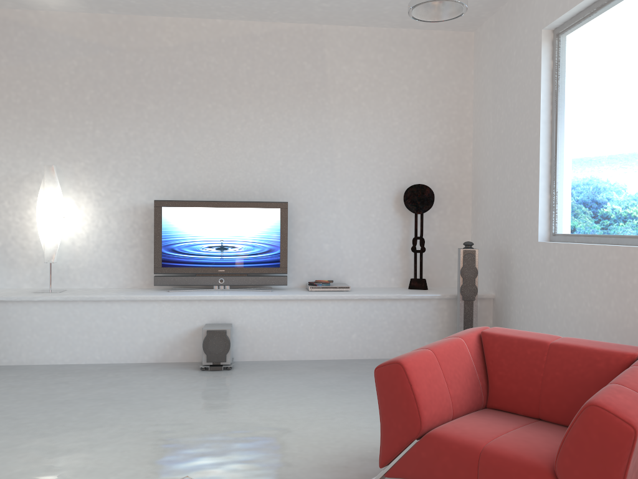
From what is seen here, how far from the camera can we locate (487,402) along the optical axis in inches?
115

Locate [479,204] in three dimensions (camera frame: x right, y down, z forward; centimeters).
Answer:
(174, -37, 599)

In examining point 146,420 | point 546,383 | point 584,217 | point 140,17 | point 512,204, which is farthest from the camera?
point 140,17

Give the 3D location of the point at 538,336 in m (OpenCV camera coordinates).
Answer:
(1.17, 0.52, 2.94)

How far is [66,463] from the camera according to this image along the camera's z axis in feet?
9.92

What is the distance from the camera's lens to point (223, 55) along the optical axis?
587 centimetres

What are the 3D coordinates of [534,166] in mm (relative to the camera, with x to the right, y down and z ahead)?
(1875, -630, 4799)

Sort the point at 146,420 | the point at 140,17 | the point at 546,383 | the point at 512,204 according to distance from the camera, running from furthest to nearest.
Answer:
the point at 140,17 → the point at 512,204 → the point at 146,420 → the point at 546,383

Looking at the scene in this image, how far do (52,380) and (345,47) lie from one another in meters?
4.36

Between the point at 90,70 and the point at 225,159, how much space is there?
5.41ft

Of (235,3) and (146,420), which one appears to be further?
(235,3)

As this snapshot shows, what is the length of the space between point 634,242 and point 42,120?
5.48 metres

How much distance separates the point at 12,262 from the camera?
5.69 m

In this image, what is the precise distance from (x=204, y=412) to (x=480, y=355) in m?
1.97

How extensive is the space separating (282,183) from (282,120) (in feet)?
2.20

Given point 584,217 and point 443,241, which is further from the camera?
point 443,241

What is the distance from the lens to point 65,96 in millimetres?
5708

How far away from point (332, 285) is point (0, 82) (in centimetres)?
398

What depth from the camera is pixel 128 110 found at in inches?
228

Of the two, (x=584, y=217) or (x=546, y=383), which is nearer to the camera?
(x=546, y=383)

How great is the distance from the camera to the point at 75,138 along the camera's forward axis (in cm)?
573

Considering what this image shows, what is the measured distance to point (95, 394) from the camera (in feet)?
14.0

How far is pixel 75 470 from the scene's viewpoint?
2.94 m
